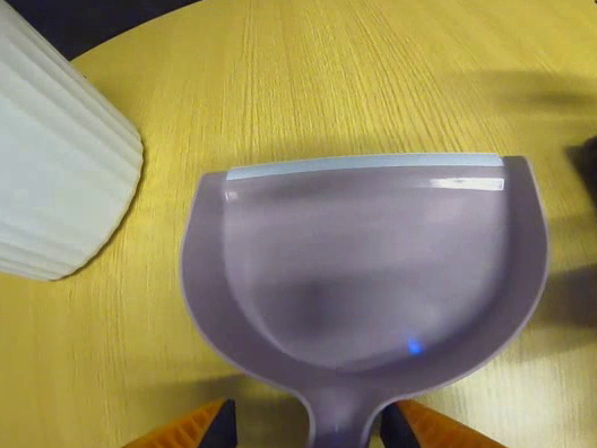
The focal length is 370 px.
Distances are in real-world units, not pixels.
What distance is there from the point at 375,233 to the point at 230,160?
114mm

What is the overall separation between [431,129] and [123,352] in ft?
0.829

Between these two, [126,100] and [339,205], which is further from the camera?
[126,100]

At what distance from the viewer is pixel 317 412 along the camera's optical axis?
4.76 inches

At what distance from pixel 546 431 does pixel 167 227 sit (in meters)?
0.269

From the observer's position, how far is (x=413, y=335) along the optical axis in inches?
6.13

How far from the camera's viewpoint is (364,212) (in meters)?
0.183

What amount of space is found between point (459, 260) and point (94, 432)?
0.871 ft

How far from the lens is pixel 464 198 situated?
0.175m

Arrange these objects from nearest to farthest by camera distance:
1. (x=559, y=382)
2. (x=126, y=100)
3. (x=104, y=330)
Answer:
(x=559, y=382) → (x=104, y=330) → (x=126, y=100)

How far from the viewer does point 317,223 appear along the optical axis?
0.187 metres

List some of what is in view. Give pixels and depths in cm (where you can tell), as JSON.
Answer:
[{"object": "dustpan", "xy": [364, 265], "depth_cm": 17.6}, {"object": "desktop", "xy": [369, 44]}]

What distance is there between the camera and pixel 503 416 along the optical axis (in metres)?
0.138

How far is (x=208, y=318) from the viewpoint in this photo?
15.7 centimetres

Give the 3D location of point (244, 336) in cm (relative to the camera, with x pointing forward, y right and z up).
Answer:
(16.2, -2.6, -6.0)

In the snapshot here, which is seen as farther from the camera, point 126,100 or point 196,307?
point 126,100

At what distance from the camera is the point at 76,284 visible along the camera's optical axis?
0.763ft

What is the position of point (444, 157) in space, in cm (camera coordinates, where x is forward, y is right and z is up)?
(17.3, 7.4, 4.0)
